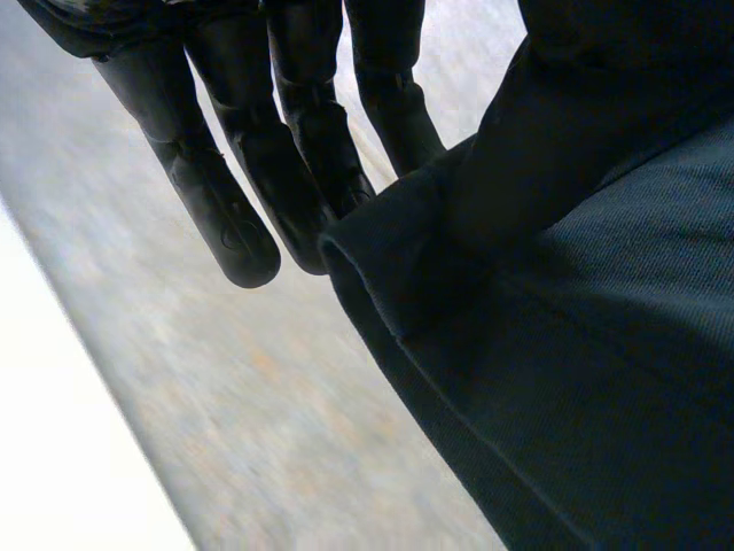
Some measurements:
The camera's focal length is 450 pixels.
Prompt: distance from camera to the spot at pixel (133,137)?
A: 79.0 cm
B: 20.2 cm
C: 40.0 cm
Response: A: 79.0 cm

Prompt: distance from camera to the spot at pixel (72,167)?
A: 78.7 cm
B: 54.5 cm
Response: A: 78.7 cm

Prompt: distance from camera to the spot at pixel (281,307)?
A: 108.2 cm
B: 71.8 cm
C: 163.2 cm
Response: B: 71.8 cm

